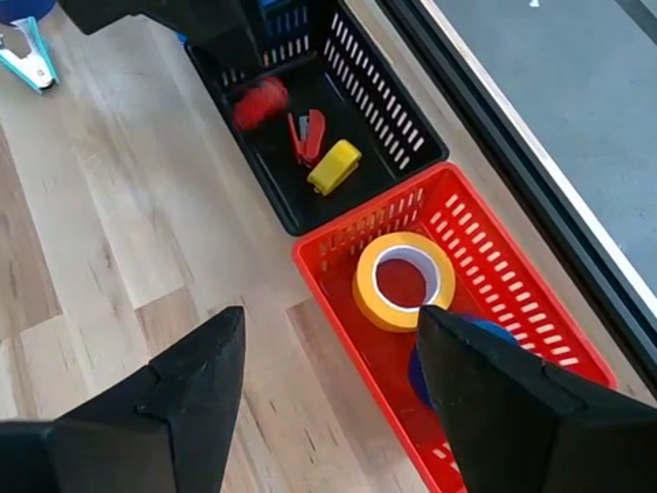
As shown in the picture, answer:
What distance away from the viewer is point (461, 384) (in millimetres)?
86

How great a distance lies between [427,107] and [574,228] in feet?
0.450

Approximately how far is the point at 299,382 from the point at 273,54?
0.786 ft

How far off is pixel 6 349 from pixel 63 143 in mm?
156

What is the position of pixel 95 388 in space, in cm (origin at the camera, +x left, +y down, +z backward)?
(15.0, 9.1, -27.0)

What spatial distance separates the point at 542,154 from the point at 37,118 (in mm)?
386

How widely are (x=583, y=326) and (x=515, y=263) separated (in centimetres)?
8.9

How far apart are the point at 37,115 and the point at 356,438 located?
335 mm

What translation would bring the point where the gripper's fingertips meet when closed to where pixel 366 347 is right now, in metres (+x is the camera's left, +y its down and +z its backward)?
(-0.022, 0.046, -0.178)

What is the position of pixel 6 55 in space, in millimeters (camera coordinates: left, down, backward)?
(252, -149, -322)

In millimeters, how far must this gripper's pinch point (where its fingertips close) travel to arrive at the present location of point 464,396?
36

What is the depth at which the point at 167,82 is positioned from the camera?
1.131 ft

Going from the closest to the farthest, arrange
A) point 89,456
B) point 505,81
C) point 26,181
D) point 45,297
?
point 89,456 → point 45,297 → point 26,181 → point 505,81

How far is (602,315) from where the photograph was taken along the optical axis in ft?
1.011

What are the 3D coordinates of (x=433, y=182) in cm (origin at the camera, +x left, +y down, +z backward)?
(-6.4, -3.9, -27.8)

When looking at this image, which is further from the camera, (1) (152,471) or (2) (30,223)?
(2) (30,223)

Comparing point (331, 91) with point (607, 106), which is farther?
point (607, 106)

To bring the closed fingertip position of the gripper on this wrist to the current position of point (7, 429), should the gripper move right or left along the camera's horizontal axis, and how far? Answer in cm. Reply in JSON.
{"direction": "left", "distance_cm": 2.8}

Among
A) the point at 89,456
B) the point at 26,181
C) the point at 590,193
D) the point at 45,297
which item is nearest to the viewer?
the point at 89,456

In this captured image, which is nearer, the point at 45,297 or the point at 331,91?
the point at 45,297

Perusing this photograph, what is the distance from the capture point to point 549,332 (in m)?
0.260

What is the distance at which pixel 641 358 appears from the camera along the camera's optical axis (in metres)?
0.295

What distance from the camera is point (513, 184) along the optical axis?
1.084ft

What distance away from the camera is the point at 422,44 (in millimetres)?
353

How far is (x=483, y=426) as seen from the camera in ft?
0.257

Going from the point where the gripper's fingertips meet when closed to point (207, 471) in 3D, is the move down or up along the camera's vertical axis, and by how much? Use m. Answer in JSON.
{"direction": "down", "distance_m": 0.020}

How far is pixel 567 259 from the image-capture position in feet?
1.039
